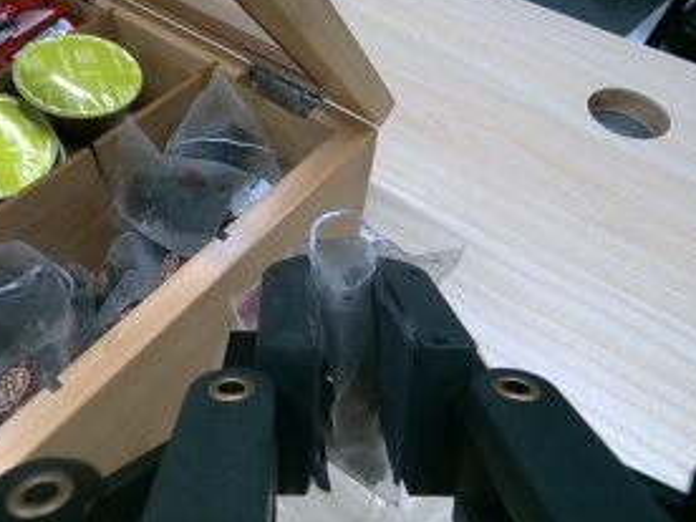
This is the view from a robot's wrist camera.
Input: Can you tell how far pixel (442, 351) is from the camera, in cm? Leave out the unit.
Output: 7.5
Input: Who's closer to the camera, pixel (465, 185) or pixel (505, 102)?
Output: pixel (465, 185)
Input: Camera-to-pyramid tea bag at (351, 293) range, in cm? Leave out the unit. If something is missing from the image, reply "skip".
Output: 9.4
